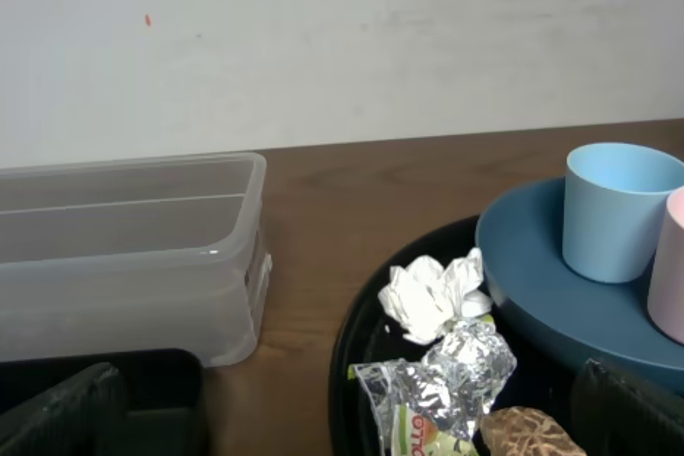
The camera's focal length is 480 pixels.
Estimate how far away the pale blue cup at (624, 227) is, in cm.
34.6
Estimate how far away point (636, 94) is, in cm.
59.4
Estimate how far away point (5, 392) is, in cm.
27.5
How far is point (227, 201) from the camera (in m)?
0.38
